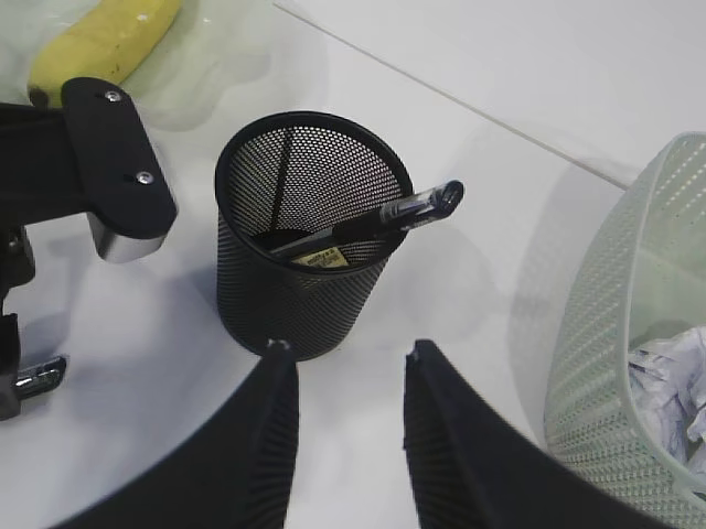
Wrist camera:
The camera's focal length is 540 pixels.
**Question:** Am I supposed to move up or down in my camera frame to point at the pale green plate at pixel (211, 66)?
[A] down
[B] up
**Answer:** [B] up

**Question:** Estimate depth: the pale green plate at pixel (211, 66).
[A] 38.4 centimeters
[B] 146.5 centimeters
[C] 75.0 centimeters
[D] 286.1 centimeters
**Answer:** [A] 38.4 centimeters

**Question:** Looking at this frame, how far are the fingertips from the banana at pixel (105, 38)?
[A] 55.7 centimeters
[B] 29.6 centimeters
**Answer:** [B] 29.6 centimeters

**Question:** left or right to line up w/ the basket at pixel (612, 320)?
[A] right
[B] left
**Answer:** [A] right

